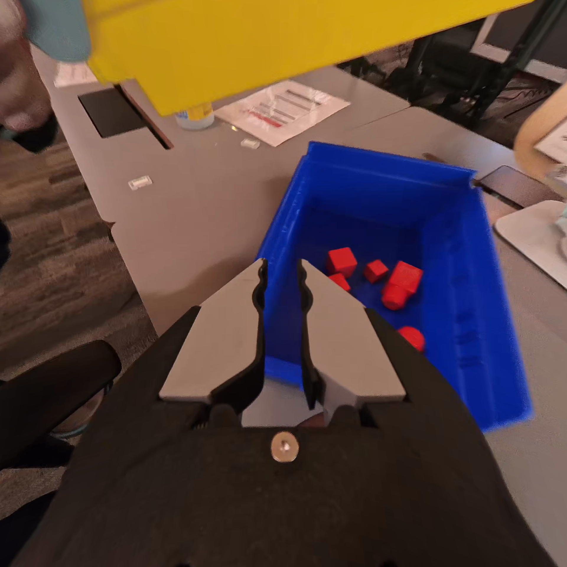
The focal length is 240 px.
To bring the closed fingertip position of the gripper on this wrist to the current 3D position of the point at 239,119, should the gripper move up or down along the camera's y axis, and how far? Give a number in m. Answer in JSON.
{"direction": "up", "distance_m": 0.370}

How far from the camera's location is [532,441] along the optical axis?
23.1cm

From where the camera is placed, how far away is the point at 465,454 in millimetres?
52

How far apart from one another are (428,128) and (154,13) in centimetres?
63.0

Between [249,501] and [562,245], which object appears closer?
[249,501]

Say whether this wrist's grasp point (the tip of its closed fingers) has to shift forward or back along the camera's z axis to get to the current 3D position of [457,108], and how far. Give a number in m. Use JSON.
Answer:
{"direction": "forward", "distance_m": 1.851}

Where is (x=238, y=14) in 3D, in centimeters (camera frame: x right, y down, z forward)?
(-2.4, -14.3, 12.7)

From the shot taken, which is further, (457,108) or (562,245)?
(457,108)

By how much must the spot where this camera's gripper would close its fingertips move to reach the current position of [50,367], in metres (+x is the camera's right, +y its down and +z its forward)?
(-0.312, 0.127, 0.166)

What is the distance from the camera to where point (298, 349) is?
0.275m

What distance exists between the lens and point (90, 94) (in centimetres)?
62.0

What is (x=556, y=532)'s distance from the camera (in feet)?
0.649

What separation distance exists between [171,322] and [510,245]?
0.502m

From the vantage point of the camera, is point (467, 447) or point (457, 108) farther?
point (457, 108)

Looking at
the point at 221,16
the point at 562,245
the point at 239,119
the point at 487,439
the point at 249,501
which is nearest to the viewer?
the point at 249,501

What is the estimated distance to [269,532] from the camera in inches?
1.54

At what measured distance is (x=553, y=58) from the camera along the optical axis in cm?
51.3

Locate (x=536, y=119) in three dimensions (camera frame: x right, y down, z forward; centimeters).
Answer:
(30.3, -19.6, 28.5)

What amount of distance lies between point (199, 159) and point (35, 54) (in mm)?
832

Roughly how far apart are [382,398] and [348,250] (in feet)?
0.868

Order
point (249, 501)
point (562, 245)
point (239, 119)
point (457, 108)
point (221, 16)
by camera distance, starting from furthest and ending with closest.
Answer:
point (457, 108) > point (239, 119) > point (562, 245) > point (221, 16) > point (249, 501)

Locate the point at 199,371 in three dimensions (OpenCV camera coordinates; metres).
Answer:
(-0.025, 0.026, 0.069)

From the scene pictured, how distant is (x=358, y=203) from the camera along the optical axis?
1.212 feet

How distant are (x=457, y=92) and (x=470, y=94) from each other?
3.84 inches

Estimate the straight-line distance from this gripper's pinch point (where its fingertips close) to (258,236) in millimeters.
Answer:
226

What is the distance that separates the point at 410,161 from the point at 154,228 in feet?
1.229

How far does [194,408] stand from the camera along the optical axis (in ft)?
0.199
